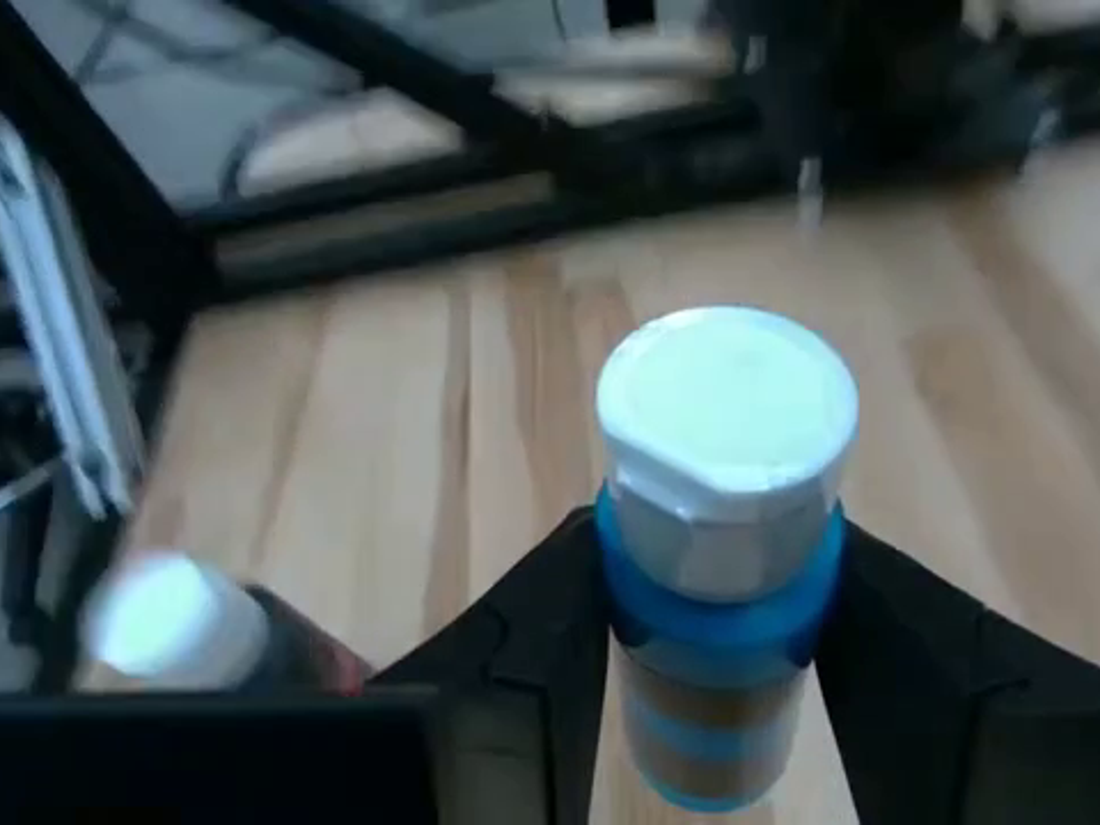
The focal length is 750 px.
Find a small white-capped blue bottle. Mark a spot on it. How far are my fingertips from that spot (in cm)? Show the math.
Where the fingertips would meet: at (711, 543), depth ≈ 10.9 cm
Small white-capped blue bottle: at (727, 393), depth ≈ 8.1 cm
Ahead = object depth − fingertip depth = 8.1 − 10.9 = -2.8 cm
Right of the fingertips ≈ -0.1 cm
Down from the fingertips ≈ -2.1 cm
Distance = √(ahead² + right² + down²) = √((-2.8)² + (-0.1)² + (-2.1)²) = 3.5 cm
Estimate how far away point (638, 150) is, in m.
0.344
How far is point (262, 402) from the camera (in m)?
0.333
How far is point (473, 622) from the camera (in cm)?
7.2
